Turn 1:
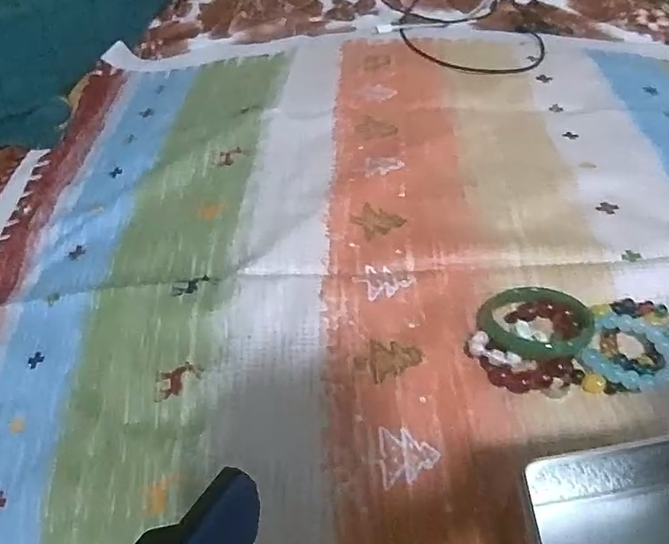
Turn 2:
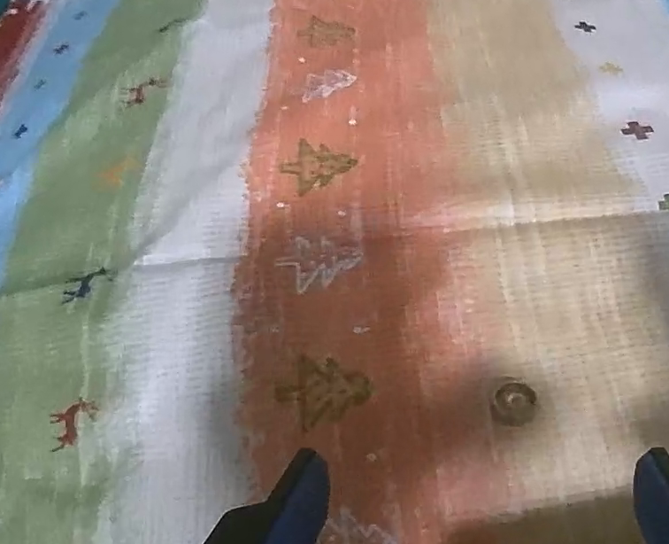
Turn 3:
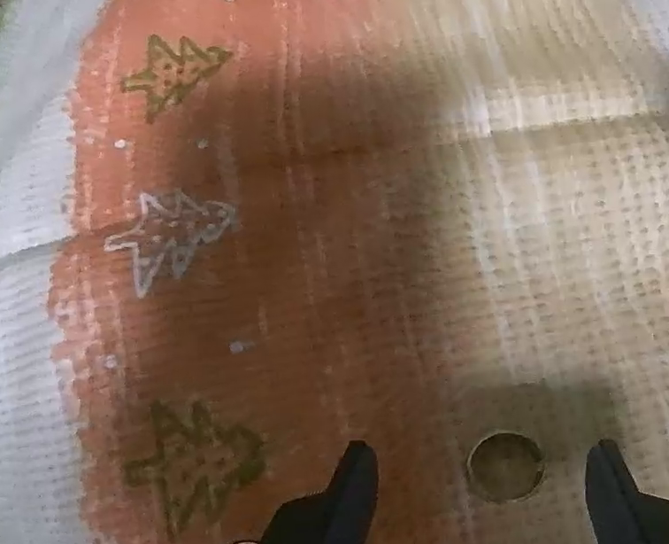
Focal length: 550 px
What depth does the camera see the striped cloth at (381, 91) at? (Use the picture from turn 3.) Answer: The depth is 6.5 inches.
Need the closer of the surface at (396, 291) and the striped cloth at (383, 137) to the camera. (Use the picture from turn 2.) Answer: The surface at (396, 291).
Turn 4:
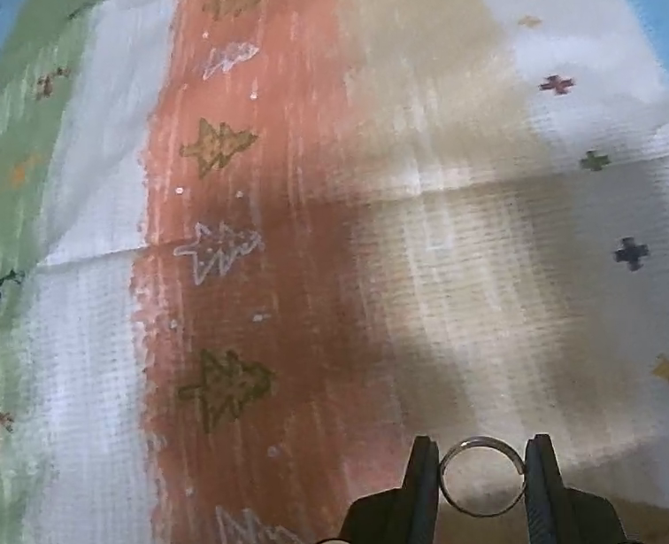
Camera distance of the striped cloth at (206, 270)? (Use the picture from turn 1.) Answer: Approximately 16.0 inches.
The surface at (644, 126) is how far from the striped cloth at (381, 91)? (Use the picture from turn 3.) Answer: I'd say 3.3 inches.
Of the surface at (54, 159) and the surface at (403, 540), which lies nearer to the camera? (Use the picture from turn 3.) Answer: The surface at (403, 540) sits closer.
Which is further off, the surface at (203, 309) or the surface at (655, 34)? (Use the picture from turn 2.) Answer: My answer is the surface at (655, 34).
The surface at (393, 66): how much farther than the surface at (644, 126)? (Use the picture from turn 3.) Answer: The surface at (393, 66) sits 0.9 inches further back.
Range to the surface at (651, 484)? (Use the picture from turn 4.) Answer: The depth is 7.1 inches.
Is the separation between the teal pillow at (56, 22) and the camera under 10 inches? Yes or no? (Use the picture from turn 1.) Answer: No.
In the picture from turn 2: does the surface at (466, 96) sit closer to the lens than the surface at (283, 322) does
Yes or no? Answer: No.
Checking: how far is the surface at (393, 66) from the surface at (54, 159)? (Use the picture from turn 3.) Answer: Approximately 4.9 inches.
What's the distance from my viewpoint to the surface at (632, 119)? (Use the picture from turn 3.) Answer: Looks like 5.8 inches.
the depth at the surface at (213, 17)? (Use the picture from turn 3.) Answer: Maybe 7.4 inches.
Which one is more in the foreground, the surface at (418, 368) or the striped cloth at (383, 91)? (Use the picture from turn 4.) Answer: It's the surface at (418, 368).
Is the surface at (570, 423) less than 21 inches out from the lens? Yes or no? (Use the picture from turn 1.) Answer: Yes.
